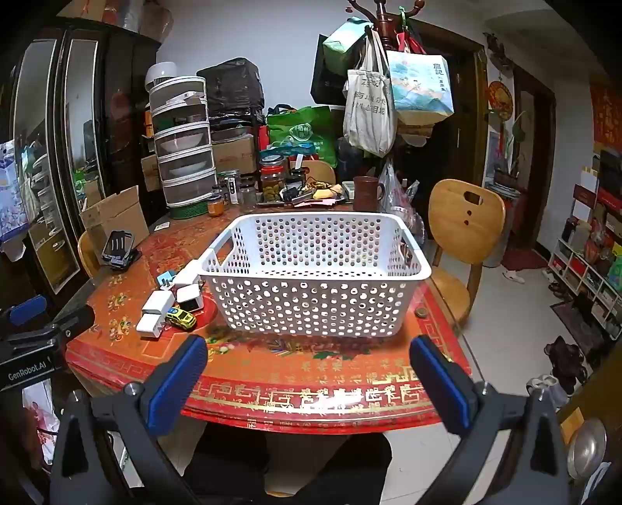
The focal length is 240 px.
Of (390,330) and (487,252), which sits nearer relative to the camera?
(390,330)

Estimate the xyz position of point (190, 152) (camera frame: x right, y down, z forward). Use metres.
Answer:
(-0.462, -0.449, 0.777)

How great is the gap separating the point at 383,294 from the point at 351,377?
121 mm

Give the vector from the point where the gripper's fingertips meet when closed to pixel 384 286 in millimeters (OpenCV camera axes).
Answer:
(87, -14, 136)

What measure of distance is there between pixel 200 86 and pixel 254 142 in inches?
21.42

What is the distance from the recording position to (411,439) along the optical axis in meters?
0.748

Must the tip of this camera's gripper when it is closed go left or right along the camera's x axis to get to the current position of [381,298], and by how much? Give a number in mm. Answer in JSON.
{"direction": "right", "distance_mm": 87}

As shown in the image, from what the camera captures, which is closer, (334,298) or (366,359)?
(334,298)

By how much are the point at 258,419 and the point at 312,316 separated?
6.03 inches

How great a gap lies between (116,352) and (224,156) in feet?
3.819

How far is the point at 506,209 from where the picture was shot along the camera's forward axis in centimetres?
152.8

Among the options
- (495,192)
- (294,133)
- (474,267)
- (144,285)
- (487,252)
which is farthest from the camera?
(495,192)

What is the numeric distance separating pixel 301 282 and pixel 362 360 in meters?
0.148

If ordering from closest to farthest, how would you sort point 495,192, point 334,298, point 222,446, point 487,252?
point 334,298, point 222,446, point 487,252, point 495,192

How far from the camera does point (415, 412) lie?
0.782 feet

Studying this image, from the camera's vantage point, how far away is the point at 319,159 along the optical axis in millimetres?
1284

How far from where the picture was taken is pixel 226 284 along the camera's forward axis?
0.976 ft

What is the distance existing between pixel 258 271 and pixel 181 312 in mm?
185

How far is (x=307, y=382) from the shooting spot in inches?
11.43

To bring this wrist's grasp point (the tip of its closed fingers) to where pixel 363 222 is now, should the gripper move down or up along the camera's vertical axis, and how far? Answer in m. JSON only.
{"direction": "up", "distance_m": 0.120}

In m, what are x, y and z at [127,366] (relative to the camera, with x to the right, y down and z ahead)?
(-0.309, 0.170, 0.295)

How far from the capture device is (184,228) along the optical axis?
79.3 cm

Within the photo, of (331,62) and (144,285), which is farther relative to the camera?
(331,62)

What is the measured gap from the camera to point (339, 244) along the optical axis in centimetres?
46.9

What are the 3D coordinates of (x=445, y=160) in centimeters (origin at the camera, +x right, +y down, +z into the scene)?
(80.2, -62.0, 112.6)

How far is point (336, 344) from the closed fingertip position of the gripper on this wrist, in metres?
0.230

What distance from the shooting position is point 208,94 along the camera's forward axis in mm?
1030
